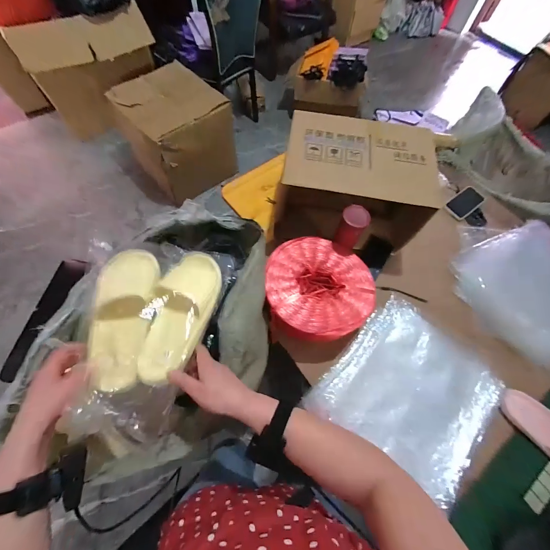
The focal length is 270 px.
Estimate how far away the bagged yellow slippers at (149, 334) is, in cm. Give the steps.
Endpoints: (188, 252), (135, 443)
True size ≈ 35.4 cm
Apparent size = √((188 - 135)² + (443 - 252)²) = 198 px
Depth = focal length × true size / apparent size = 270 × 35.4 / 198 = 48.3 cm
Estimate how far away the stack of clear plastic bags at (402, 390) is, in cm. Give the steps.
Endpoints: (307, 392), (455, 500)
True size ≈ 46.4 cm
Apparent size = √((455 - 307)² + (500 - 392)²) = 183 px
Depth = focal length × true size / apparent size = 270 × 46.4 / 183 = 68.5 cm
